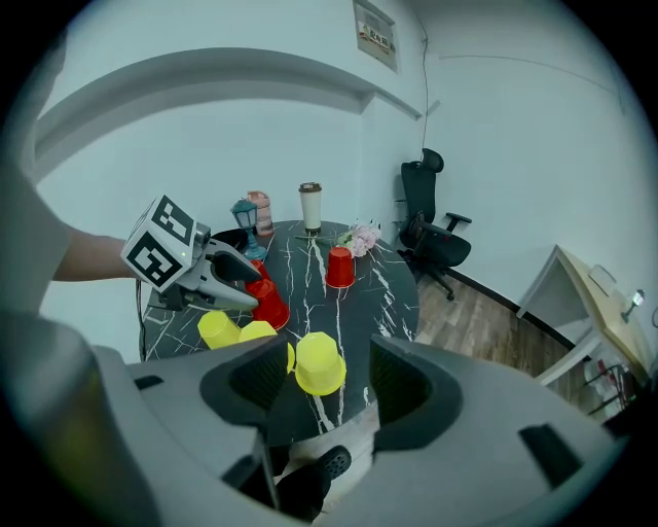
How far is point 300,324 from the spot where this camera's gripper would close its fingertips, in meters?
0.190

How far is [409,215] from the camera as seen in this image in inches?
43.86

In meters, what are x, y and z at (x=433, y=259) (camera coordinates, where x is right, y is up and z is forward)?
(0.788, 0.011, 1.023)

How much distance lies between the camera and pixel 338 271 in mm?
340

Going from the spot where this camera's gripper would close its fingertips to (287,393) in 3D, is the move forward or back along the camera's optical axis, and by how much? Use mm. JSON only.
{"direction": "forward", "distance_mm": 71}

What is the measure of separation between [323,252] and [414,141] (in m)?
1.423

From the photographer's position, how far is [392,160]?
1022mm

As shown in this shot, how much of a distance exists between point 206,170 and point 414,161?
1538mm

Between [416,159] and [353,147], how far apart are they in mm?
702

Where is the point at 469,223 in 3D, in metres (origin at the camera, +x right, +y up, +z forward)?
(1.275, 0.337, 1.086)

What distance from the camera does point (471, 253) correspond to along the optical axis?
1.158 m

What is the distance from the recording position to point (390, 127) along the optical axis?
856 mm

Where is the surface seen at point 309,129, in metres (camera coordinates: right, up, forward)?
(-0.092, 0.703, 0.676)

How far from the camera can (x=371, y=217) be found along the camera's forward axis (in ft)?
3.869

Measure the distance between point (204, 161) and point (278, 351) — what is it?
30.56 inches

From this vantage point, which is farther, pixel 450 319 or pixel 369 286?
pixel 450 319

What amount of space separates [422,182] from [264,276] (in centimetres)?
138.0

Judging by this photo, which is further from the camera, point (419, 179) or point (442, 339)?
point (419, 179)

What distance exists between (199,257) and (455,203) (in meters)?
1.706

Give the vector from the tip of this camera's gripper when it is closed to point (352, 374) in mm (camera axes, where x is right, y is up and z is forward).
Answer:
(44, -116, 94)

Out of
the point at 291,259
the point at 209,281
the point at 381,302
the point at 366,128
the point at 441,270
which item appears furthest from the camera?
the point at 441,270

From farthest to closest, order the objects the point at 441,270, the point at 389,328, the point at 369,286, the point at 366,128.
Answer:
the point at 441,270 > the point at 366,128 > the point at 369,286 > the point at 389,328

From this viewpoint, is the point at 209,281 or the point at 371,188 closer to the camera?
the point at 209,281

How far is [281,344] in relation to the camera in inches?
3.35

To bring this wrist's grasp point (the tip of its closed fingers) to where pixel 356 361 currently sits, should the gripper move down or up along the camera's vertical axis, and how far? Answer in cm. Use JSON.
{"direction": "down", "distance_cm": 10.5}

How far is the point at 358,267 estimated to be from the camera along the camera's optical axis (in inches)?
16.66

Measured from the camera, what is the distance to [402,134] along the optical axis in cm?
95.5
